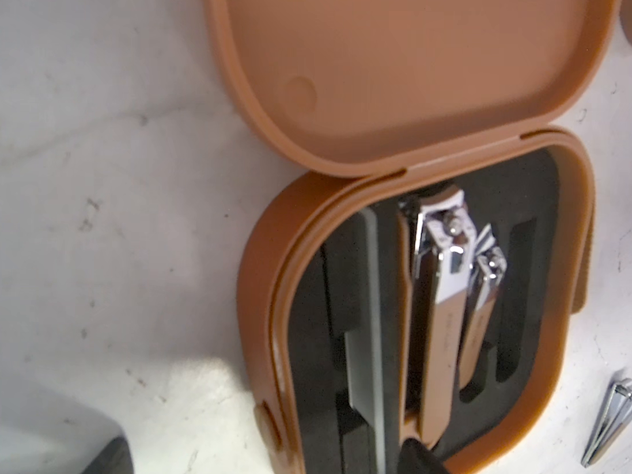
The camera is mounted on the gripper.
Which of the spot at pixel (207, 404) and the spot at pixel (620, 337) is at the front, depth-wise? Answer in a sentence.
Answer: Of the two, the spot at pixel (207, 404) and the spot at pixel (620, 337), the one nearest the camera is the spot at pixel (207, 404).
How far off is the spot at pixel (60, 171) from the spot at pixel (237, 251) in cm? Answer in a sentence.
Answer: The straight-line distance between the spot at pixel (237, 251) and the spot at pixel (60, 171) is 4.0 centimeters.
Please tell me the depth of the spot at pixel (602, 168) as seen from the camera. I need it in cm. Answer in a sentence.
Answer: Looking through the camera, the spot at pixel (602, 168) is about 16.3 centimeters away.
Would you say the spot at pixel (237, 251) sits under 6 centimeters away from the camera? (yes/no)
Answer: no
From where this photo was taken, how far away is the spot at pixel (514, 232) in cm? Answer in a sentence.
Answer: From the viewpoint of this photo, the spot at pixel (514, 232) is 12.3 centimeters away.
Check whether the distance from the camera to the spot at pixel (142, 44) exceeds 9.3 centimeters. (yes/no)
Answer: no
